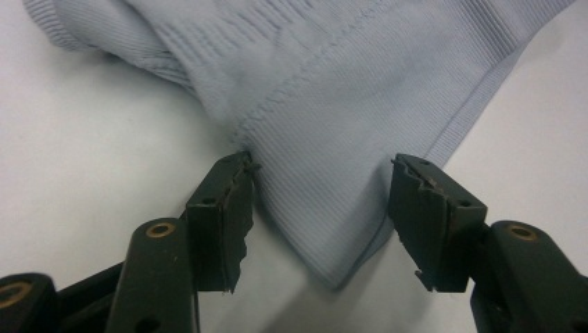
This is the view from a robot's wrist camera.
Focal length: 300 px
Range to the cloth near <332, 172>? Answer in inches. 3.5 in
What's the distance to point <70, 203> from the camera position? Answer in inches. 4.0 in
What's farther from the viewpoint: point <581, 158> or point <212, 204>? point <581, 158>
Please compare point <404, 224> and point <214, 133> and say which is nearer to the camera. point <404, 224>
I'm trying to figure out if point <452, 140> or point <24, 217> is closer to the camera. Which? point <24, 217>
